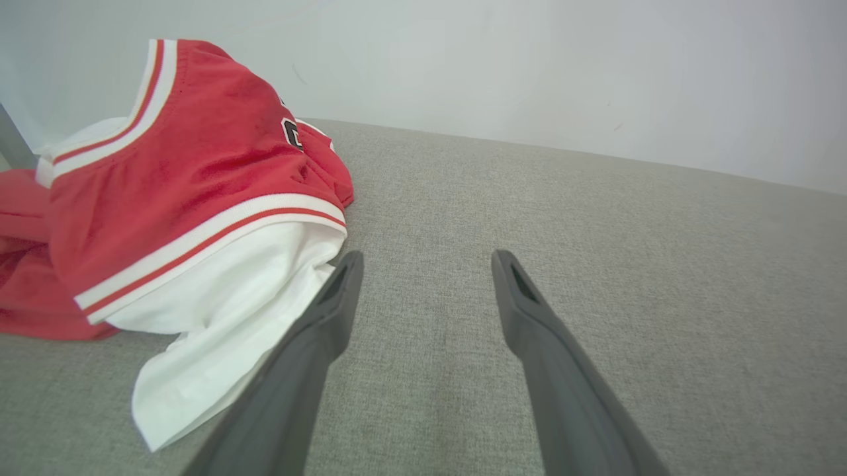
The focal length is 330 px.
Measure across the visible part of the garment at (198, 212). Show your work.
Physical size ~ 16.1 cm
Opposite edges: (97, 323), (290, 113)
Size in the image = sqrt((290 - 97)**2 + (323 - 113)**2) = 285 px
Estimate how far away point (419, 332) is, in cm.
18.2
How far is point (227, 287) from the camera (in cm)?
16.4
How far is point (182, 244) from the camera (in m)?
0.162
